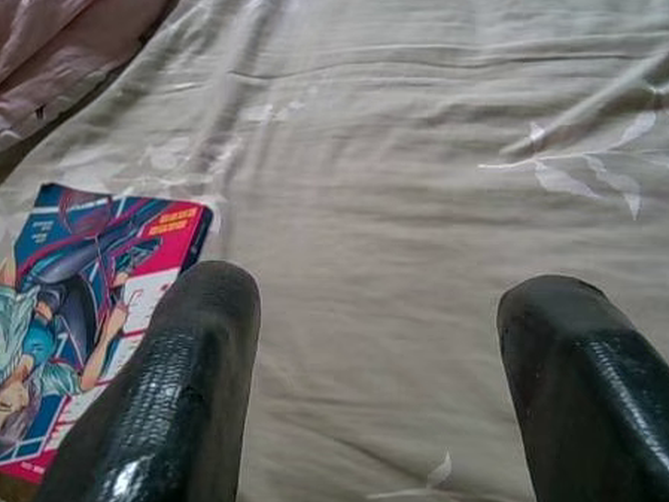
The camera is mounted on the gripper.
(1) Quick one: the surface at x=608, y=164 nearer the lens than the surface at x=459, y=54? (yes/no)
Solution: yes
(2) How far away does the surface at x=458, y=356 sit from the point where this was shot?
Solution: I'd estimate 34.8 centimeters.
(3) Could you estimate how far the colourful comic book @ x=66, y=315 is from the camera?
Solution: It's about 41.8 centimeters away.
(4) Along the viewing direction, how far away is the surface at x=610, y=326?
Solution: Maybe 7.6 centimeters.
